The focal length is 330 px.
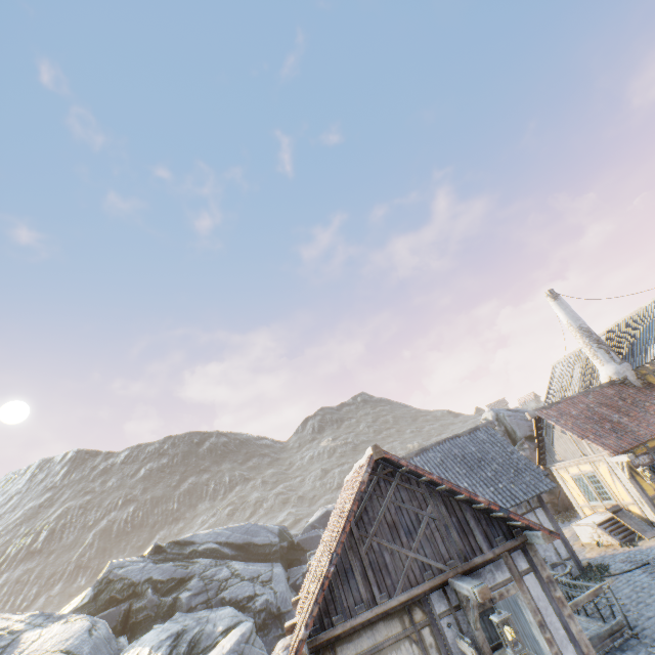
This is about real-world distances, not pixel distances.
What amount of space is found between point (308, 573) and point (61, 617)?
41.2ft

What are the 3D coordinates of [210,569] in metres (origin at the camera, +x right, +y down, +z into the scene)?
(-7.47, 15.43, 20.88)

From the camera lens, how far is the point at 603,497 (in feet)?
50.3

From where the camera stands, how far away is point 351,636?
6887mm

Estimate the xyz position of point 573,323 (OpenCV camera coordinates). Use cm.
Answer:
(1527, -22, 2031)

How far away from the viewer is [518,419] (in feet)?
79.4

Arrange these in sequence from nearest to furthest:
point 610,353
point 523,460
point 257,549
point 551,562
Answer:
1. point 551,562
2. point 523,460
3. point 610,353
4. point 257,549

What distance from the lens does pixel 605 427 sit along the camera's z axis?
15.7 meters

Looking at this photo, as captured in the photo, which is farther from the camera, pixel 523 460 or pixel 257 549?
pixel 257 549

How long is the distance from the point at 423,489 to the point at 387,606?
2474mm

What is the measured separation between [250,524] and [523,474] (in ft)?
72.9

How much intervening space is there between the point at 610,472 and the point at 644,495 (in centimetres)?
127

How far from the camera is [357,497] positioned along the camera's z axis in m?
7.37

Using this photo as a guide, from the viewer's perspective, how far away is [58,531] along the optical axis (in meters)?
73.8

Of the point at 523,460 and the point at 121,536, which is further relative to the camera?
the point at 121,536

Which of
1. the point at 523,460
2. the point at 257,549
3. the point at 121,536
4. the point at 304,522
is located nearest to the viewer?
the point at 523,460

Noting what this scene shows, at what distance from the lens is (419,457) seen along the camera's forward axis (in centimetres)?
1511

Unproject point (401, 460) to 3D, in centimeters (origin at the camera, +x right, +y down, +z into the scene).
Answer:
(177, 316, 781)

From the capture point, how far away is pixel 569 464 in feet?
54.4

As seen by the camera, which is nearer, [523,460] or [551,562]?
[551,562]

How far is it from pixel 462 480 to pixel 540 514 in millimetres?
3073

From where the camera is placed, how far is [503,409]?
26859mm

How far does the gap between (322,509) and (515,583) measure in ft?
96.9
